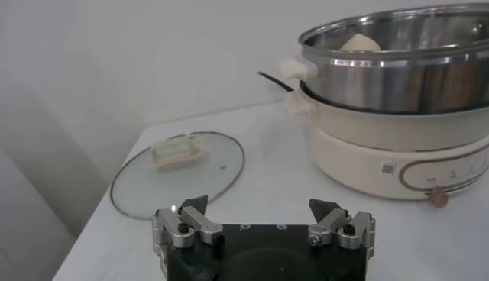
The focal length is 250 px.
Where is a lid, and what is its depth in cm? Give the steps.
Position in the image: (189, 167)
Endpoints: (110, 192), (243, 155)
Apparent size = √((243 − 110)² + (192 − 155)²) = 138 px
Actual size ≈ 27.3 cm
Depth = focal length × actual size / apparent size = 250 × 27.3 / 138 = 49.5 cm
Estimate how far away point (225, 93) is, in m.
0.709
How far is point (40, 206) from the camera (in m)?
0.664
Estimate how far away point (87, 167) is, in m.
0.798
